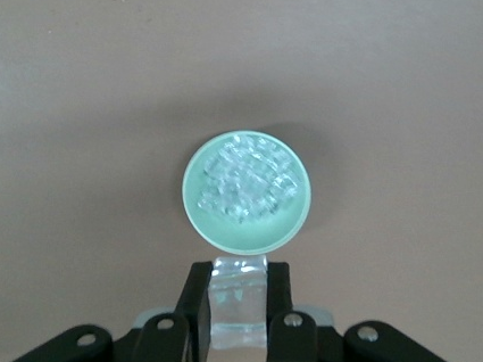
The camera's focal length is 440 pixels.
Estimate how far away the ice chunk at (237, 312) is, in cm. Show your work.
True size: about 2.9 cm
Edge pixels: (237, 257), (237, 347)
Size in pixels = 347 - 257 = 90 px
Depth = focal length * true size / size in pixels = 440 * 2.9 / 90 = 14.2 cm
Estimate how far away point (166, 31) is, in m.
0.493
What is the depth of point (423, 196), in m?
0.513
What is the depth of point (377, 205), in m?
0.516
